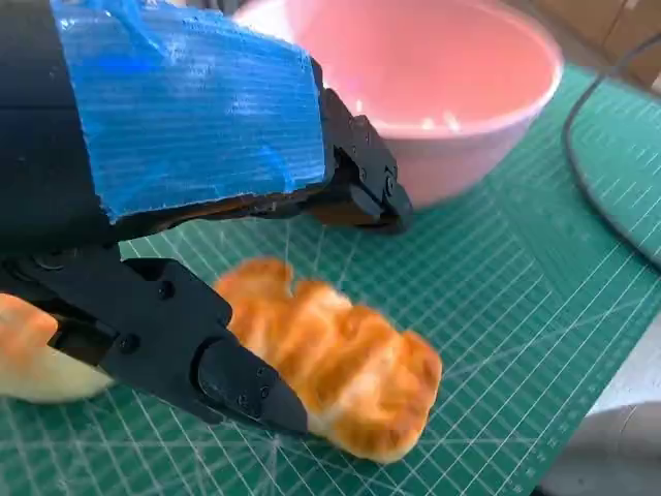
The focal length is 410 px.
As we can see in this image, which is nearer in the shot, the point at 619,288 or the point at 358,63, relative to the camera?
the point at 619,288

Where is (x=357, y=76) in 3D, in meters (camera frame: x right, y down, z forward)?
(0.024, -0.143, 0.332)

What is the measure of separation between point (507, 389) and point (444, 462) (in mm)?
50

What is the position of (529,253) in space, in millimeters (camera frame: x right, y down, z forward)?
(126, 2, 255)

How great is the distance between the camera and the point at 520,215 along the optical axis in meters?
0.28

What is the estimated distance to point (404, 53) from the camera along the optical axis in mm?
318

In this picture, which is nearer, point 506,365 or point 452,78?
point 506,365

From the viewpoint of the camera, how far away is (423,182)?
19.8 cm

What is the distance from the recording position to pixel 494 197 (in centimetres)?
28.8

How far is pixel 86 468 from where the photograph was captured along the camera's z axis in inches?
6.73

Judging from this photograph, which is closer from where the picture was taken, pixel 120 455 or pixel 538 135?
pixel 120 455

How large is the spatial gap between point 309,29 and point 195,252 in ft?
0.63

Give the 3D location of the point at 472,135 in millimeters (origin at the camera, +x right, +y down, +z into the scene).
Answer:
(62, -50, 175)

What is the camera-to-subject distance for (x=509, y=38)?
0.853ft

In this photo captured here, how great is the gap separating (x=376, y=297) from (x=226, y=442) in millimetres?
107

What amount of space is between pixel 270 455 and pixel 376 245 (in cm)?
13.5

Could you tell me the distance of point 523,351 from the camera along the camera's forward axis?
0.21 metres

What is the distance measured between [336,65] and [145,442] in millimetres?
291

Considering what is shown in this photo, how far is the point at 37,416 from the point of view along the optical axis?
185 millimetres

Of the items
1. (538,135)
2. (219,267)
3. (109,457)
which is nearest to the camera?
(109,457)

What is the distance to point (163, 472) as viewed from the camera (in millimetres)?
170

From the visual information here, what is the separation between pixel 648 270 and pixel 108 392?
313 mm

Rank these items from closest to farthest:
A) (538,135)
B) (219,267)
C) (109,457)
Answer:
(109,457) → (219,267) → (538,135)
